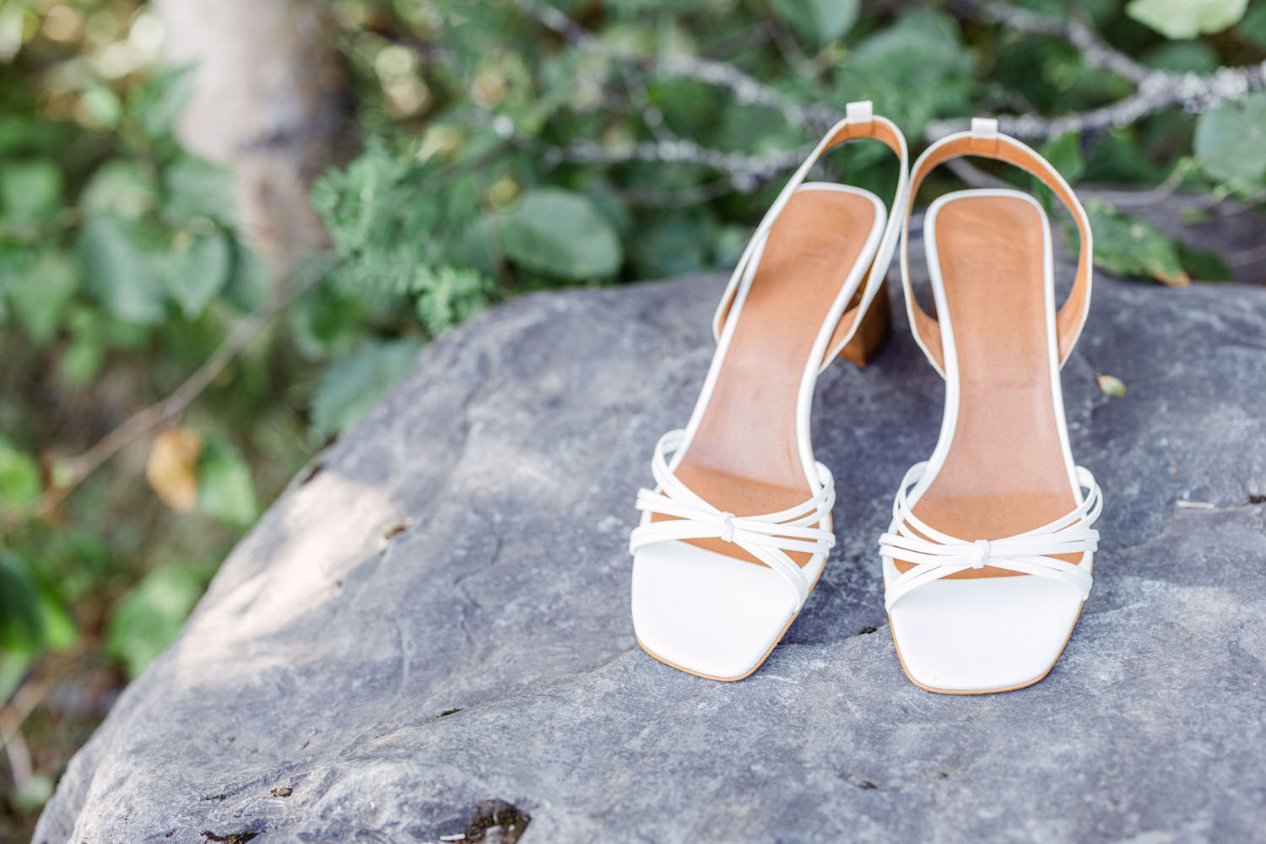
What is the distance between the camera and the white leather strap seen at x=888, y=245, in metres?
0.47
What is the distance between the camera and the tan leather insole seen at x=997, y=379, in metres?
0.48
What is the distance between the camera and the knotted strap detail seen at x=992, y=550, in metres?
0.40
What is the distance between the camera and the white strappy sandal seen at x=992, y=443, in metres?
0.46
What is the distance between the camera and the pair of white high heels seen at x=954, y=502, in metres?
0.45
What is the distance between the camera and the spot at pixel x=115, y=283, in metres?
0.66
